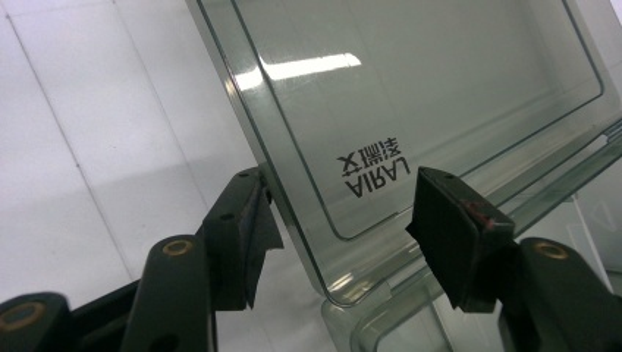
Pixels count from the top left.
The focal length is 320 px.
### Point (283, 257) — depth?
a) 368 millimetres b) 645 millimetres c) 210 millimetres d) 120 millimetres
d

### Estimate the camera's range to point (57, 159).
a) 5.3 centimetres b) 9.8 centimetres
b

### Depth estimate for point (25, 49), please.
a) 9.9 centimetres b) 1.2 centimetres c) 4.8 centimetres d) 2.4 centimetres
a

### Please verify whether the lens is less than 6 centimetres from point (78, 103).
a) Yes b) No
b

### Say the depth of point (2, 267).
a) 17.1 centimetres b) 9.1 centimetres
b

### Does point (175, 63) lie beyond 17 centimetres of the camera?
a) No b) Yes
a

